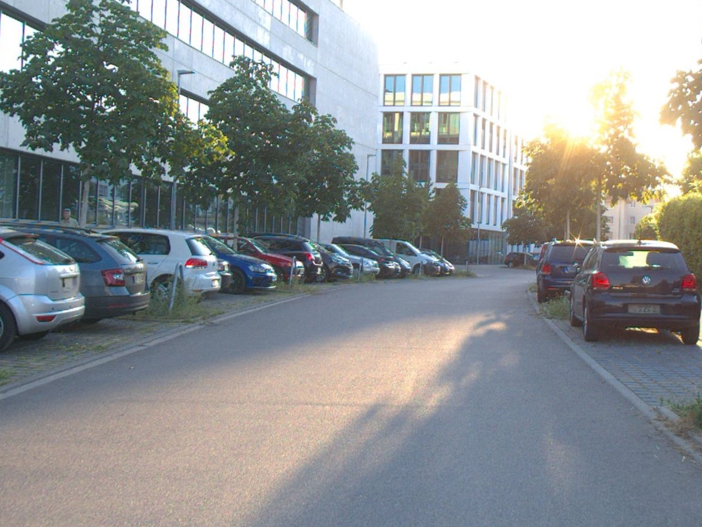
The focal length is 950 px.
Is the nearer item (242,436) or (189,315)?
(242,436)

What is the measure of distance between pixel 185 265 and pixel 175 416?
10515 mm

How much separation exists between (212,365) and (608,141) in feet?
33.9

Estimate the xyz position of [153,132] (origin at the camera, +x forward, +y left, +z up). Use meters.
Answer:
(17.28, 3.57, 2.26)

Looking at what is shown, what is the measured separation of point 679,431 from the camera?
7.43 m

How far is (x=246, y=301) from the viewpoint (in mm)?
21565

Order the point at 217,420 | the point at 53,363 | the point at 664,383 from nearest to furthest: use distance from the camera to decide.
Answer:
the point at 217,420 → the point at 664,383 → the point at 53,363

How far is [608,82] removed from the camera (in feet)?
60.3

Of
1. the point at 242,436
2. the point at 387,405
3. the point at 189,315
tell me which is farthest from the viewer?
the point at 189,315

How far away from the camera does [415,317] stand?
17.6 metres

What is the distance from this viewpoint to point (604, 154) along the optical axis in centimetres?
1791

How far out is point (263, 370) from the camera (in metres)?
10.8

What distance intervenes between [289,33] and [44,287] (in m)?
39.3

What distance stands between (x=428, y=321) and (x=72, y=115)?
7.03 metres

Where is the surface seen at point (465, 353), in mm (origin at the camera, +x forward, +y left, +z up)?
(12412, -1493, -1113)

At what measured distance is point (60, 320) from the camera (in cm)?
1190

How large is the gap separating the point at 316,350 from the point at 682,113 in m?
6.61

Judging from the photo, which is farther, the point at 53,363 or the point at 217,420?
the point at 53,363

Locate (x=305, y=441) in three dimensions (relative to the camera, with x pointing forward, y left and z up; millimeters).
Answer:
(7082, 333, -1250)

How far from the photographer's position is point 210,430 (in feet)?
24.2

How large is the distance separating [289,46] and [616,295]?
38.1 m

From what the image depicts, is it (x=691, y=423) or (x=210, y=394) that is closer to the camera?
(x=691, y=423)

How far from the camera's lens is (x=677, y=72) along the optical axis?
7.92 m
